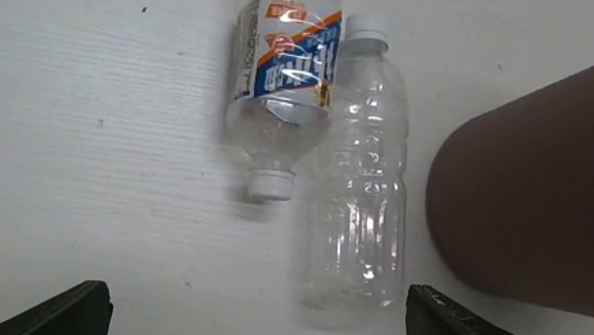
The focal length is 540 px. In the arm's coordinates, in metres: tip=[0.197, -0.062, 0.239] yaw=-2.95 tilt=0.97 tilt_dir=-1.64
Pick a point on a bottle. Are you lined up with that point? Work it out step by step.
Bottle: pixel (288, 26)
Where the gripper would land, going straight down: (147, 271)
Offset right in the picture ~ 0.076 m
Offset up in the picture ~ 0.153 m
Picture right, in the arm's axes = (cos(yaw), sin(yaw)) = (cos(-2.95), sin(-2.95)) = (-0.982, -0.190)
Picture up, in the arm's axes = (-sin(yaw), cos(yaw)) = (0.190, -0.982)
Move = offset right * picture right + offset up * picture up = 0.076 * (-0.982, -0.190) + 0.153 * (0.190, -0.982) = (-0.046, -0.165) m
New position = tip + move = (0.197, -0.062) + (-0.046, -0.165) = (0.151, -0.227) m
Length of the move = sqrt((-0.046)**2 + (-0.165)**2) = 0.171 m
Lined up (within 0.02 m)? 0.171 >= 0.02, so no
